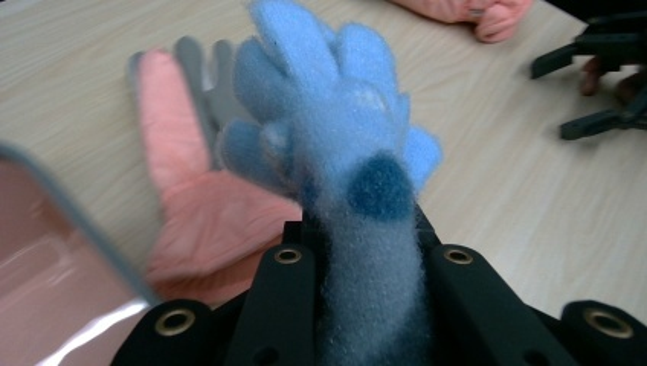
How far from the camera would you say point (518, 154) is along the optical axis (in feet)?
1.003

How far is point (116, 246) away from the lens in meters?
0.219

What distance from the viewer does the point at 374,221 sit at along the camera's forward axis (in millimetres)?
77

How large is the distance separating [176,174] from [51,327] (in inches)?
4.43

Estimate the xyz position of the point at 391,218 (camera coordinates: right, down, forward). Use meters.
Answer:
(0.016, 0.008, 0.077)

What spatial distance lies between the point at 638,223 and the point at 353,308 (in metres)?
0.344

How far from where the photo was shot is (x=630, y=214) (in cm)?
29.0

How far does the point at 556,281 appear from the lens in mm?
249

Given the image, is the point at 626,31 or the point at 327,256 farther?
the point at 626,31

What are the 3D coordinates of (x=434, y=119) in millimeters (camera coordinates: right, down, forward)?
(104, -60, 312)

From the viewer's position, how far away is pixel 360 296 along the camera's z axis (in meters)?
0.071

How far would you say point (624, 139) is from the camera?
0.335 m

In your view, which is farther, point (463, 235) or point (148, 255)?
point (463, 235)

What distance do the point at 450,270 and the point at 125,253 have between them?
0.713 feet

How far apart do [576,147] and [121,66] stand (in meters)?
0.433

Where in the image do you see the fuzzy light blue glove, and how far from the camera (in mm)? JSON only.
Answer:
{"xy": [336, 138], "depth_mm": 83}

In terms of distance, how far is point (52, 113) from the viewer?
0.261 metres

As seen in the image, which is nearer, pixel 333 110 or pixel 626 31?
pixel 333 110
